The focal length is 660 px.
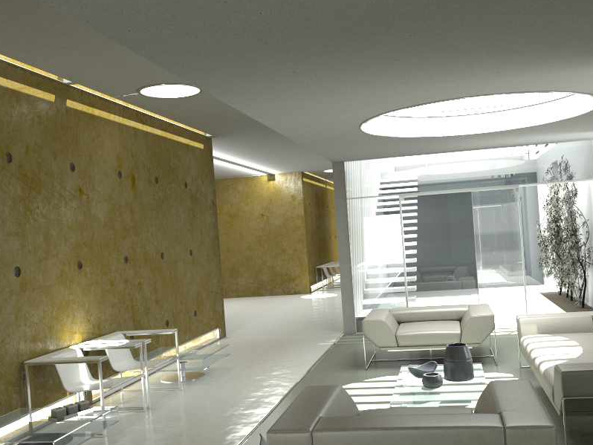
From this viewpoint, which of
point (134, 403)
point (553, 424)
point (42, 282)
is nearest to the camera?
point (553, 424)

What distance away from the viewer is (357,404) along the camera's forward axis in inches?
236

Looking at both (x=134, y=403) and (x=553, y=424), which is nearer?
(x=553, y=424)

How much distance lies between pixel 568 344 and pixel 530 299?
724 centimetres

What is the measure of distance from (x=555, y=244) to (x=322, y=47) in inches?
341

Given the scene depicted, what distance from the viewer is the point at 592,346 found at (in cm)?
569

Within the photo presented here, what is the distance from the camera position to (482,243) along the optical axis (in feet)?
32.1

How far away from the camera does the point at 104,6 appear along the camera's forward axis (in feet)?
10.1

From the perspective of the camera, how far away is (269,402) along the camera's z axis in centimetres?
636

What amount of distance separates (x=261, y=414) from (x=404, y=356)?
2734mm

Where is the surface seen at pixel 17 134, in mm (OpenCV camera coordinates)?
(-2489, -781, 6043)

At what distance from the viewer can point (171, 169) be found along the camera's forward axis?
9.32 meters

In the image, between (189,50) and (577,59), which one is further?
(577,59)

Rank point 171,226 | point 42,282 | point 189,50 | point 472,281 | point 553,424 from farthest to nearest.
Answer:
point 472,281 > point 171,226 > point 42,282 > point 189,50 > point 553,424

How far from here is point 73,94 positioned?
7.00 metres

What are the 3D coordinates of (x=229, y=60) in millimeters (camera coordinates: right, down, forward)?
(-413, -999, 4123)

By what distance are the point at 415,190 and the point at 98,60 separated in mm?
5456

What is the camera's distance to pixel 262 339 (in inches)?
406

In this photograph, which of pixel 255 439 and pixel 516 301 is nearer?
pixel 255 439

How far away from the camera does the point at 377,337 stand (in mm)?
7431

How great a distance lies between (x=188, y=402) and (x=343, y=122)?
3220mm

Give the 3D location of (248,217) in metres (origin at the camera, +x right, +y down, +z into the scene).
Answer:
(-1.30, -0.14, 18.09)

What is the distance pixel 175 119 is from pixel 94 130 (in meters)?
1.98
